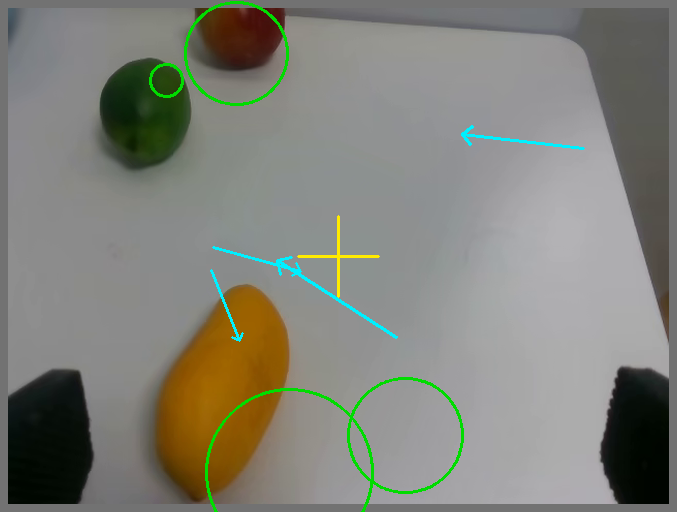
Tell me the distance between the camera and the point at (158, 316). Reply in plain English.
Roughly 40.9 centimetres from the viewpoint.
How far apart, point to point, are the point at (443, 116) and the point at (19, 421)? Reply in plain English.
Around 48.1 centimetres.
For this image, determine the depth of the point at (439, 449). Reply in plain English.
Approximately 36.3 centimetres.
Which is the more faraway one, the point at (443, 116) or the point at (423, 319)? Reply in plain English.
The point at (443, 116) is farther.
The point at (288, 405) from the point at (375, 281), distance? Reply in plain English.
Around 10.5 centimetres, point to point.
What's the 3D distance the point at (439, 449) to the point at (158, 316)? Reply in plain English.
I get 19.4 centimetres.
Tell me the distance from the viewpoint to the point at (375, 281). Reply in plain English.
42.9 centimetres or so.
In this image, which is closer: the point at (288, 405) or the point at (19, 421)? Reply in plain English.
The point at (19, 421).
